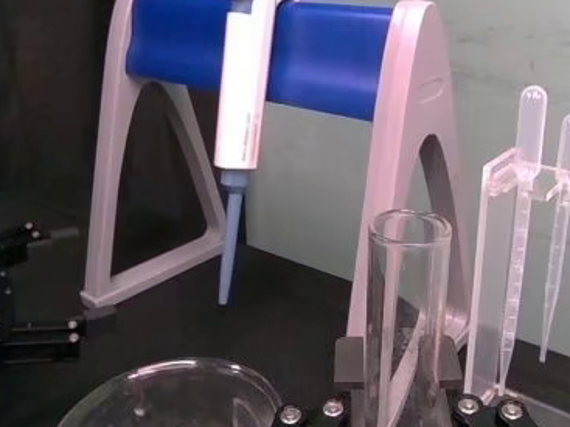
Input: distance from camera to the point at (x=423, y=315), in cm?
Output: About 13.3cm.
Input: Could you estimate how far the tube at (x=407, y=336) is from the camera, in cm?
Output: About 13.4cm.
Input: How much extra depth does the point at (x=404, y=179) have over the point at (x=185, y=388), in cm?
Output: About 5.2cm.
Input: Tell me by how much the point at (x=246, y=112) is farther from the camera than the point at (x=205, y=406). [cm]
Output: About 9.3cm.
Input: Report the depth value at the point at (x=140, y=329). [cm]
Output: About 54.5cm.
